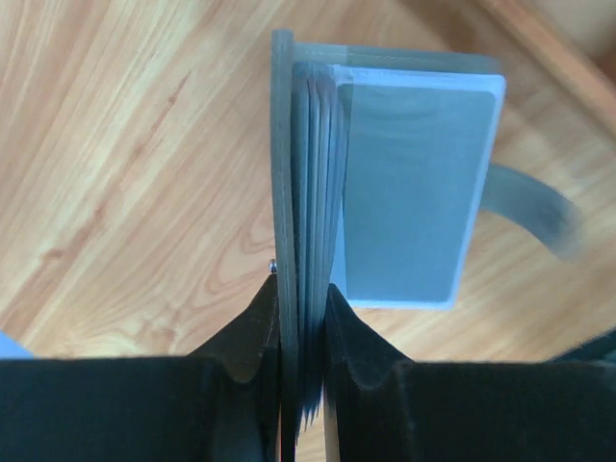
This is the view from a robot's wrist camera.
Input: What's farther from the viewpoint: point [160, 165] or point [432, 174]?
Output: point [160, 165]
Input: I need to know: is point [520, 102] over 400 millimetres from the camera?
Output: no
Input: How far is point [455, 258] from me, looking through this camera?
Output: 160 millimetres
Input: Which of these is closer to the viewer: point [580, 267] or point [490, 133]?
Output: point [490, 133]
